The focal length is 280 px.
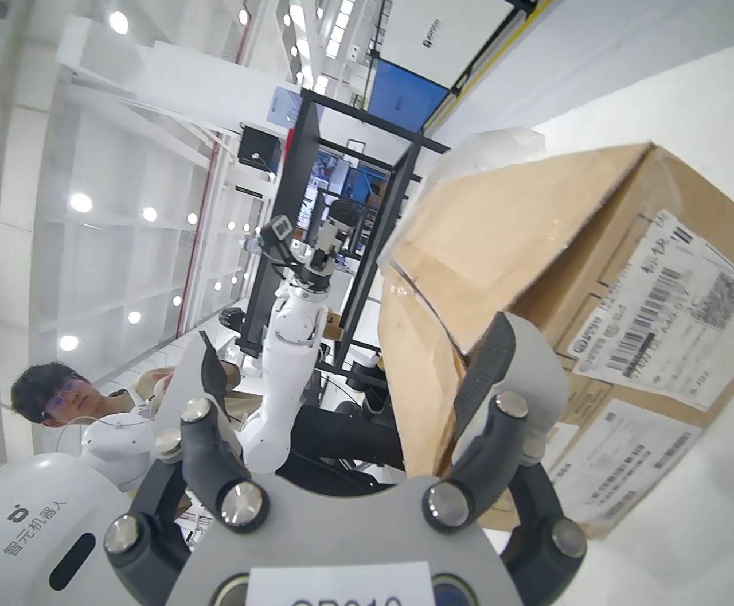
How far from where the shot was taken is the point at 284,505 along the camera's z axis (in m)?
0.062

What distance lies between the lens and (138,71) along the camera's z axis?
304.6 centimetres

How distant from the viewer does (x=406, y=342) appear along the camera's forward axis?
0.940ft

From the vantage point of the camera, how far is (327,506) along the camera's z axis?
61 millimetres

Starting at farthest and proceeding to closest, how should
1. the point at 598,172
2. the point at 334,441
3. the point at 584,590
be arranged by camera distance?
the point at 334,441 > the point at 584,590 > the point at 598,172

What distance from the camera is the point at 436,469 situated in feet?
0.533

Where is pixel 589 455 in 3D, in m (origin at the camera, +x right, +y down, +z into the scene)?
(0.141, 0.096, 0.164)

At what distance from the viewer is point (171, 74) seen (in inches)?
120.84

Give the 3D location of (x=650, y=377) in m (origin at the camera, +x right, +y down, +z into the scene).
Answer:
(0.161, 0.043, 0.145)

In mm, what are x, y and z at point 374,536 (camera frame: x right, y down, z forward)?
(3, 51, 58)

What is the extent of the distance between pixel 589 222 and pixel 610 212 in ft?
0.035

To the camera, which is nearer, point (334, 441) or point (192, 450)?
point (192, 450)

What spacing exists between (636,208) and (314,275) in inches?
16.90

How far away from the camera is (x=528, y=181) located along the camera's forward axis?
0.597ft

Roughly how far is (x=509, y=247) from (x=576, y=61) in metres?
2.031

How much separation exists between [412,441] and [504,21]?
11.150ft

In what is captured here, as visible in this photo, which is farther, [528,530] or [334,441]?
[334,441]

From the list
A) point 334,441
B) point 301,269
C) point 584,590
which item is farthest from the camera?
point 334,441

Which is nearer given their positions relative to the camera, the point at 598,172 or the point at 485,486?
the point at 485,486

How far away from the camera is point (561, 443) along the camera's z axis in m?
0.161

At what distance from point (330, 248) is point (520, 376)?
16.42 inches

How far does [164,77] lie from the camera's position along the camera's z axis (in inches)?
121.24

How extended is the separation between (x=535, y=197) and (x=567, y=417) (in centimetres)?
13.1
